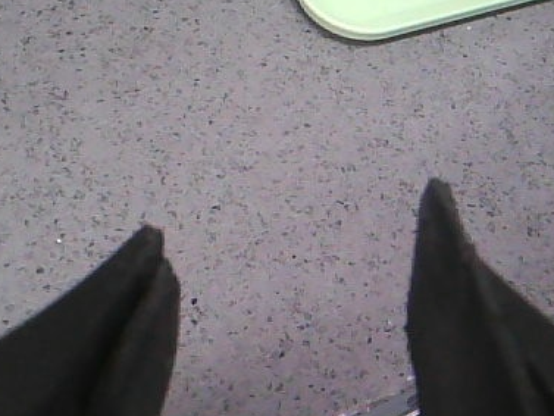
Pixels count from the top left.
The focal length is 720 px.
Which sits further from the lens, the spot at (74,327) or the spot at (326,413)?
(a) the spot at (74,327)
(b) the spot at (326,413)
b
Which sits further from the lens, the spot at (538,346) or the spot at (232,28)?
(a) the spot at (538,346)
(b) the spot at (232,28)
b
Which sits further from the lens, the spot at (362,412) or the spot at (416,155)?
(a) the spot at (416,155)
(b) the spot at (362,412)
a
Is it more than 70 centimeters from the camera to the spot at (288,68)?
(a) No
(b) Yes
a
